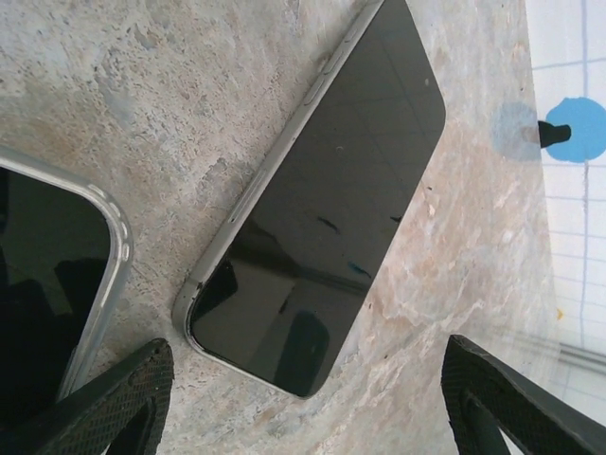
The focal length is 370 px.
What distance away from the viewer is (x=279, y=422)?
136 millimetres

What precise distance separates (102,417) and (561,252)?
0.639 meters

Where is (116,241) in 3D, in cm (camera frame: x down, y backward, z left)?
(0.3, -8.5, 4.3)

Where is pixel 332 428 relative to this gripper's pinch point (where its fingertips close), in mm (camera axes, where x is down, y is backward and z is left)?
(55, -68, -12)

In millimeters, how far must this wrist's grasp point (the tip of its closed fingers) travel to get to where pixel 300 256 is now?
34

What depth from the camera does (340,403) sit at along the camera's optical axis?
0.542 feet

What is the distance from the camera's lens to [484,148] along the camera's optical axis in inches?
10.26

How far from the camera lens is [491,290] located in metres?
0.322

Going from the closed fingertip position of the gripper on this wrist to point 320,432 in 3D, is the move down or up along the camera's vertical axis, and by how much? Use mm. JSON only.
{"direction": "down", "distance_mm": 53}

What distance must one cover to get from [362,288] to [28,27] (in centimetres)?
12.6

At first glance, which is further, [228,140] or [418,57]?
[418,57]

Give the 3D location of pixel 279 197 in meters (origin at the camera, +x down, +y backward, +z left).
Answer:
(-0.009, -0.110, 0.007)

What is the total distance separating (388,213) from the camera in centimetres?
15.5

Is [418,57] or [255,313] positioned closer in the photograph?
[255,313]

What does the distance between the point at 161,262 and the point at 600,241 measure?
0.587 meters

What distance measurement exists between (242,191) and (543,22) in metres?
0.335

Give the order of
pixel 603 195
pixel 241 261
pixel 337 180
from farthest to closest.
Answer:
pixel 603 195 → pixel 337 180 → pixel 241 261

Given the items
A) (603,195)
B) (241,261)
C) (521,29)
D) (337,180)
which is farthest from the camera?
(603,195)

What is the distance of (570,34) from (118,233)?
0.382 m

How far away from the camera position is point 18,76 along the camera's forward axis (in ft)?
0.225

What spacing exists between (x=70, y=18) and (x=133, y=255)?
0.051 m

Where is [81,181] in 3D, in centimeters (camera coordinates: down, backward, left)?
(-1.0, -7.8, 4.7)

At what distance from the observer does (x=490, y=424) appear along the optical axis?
0.081 meters

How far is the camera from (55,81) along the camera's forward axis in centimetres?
7.3

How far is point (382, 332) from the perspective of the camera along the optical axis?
0.607ft

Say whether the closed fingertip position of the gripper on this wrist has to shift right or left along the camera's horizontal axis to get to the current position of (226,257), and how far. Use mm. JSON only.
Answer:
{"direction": "left", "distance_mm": 21}

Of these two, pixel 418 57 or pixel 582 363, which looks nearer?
pixel 418 57
